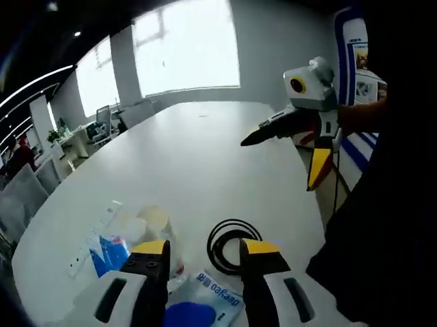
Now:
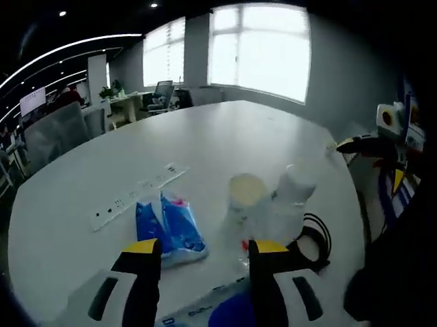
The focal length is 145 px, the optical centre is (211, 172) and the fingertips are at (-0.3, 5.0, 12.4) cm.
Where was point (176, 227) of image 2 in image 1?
[117, 263]
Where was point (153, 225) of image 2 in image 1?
[104, 264]
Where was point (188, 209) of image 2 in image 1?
[123, 245]
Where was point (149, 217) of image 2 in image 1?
[99, 259]
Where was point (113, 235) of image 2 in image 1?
[84, 278]
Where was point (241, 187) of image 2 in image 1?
[154, 216]
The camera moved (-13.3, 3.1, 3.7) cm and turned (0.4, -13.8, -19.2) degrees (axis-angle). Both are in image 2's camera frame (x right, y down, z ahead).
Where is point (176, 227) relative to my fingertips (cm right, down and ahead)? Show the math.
In image 1: (117, 263)
Lens distortion: too large to triangulate
Depth by eye ~ 22.3 cm
Right of the camera ~ -5.7 cm
Down from the camera ~ 9.2 cm
From the fingertips = (right, down, depth) - fingertips = (-5.7, 9.2, 22.3) - (-0.3, 5.0, 12.4) = (-5.4, 4.2, 9.9) cm
If I closed now, would that point be between the fingertips? no
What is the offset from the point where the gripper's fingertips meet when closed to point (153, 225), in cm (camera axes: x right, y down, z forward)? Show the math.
In image 1: (104, 264)
Lens distortion: too large to triangulate
Depth by eye ~ 22.5 cm
Right of the camera ~ -10.0 cm
Down from the camera ~ 9.2 cm
From the fingertips = (right, down, depth) - fingertips = (-10.0, 9.2, 22.5) - (-0.3, 5.0, 12.4) = (-9.7, 4.2, 10.1) cm
If I closed now, would that point be between the fingertips? no
